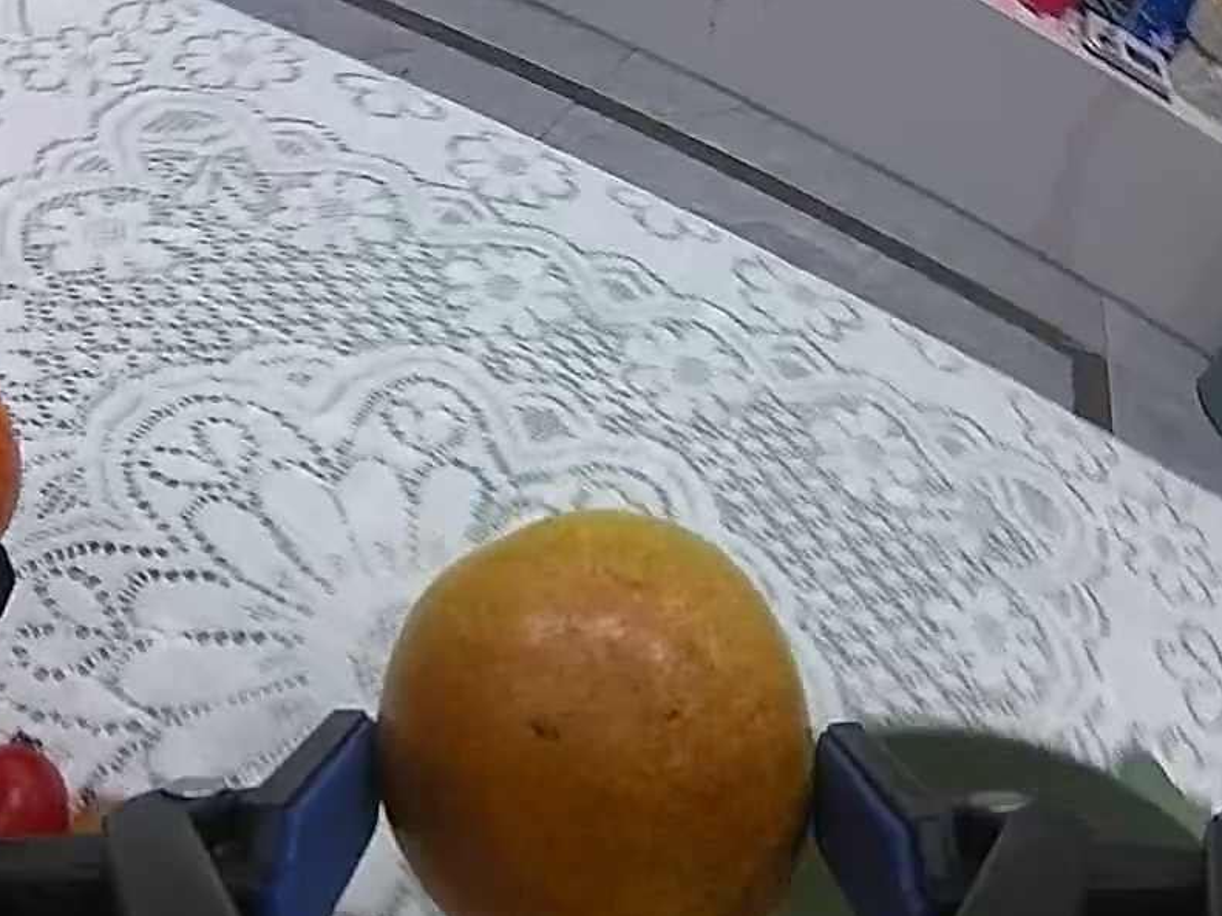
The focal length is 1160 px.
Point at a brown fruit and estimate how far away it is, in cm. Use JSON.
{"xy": [597, 770], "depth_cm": 11.7}
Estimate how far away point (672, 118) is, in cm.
153.1
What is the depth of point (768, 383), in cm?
45.5
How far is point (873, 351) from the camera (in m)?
0.498
